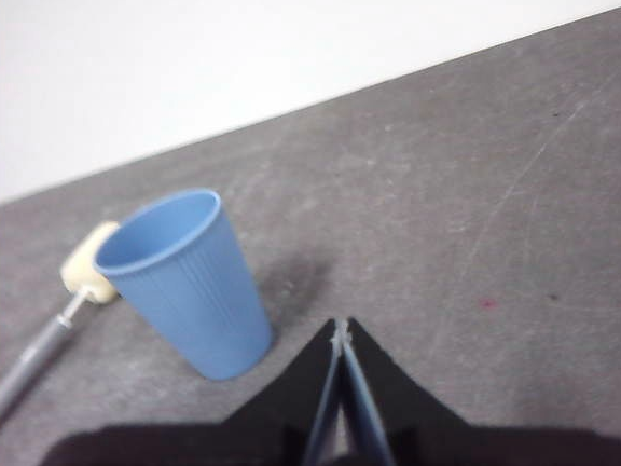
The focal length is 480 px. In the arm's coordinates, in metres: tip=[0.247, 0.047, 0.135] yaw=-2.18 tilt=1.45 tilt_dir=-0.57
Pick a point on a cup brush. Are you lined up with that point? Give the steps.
Cup brush: at (52, 325)
Where the gripper would land if lowered straight down: below the image
Offset right in the image ≈ -0.293 m
Offset up in the image ≈ 0.229 m
Image right, in the arm's axes = (cos(yaw), sin(yaw)) = (cos(-2.18), sin(-2.18)) = (-0.572, -0.820)
Image up, in the arm's axes = (-sin(yaw), cos(yaw)) = (0.820, -0.572)
Move = offset right * image right + offset up * image up = -0.293 * (-0.572, -0.820) + 0.229 * (0.820, -0.572) = (0.355, 0.109) m
Target = tip + move = (0.247, 0.047) + (0.355, 0.109) = (0.602, 0.156) m
Length of the move = sqrt(0.355^2 + 0.109^2) = 0.371 m
Lined up (within 0.02 m)? 0.371 >= 0.02, so no
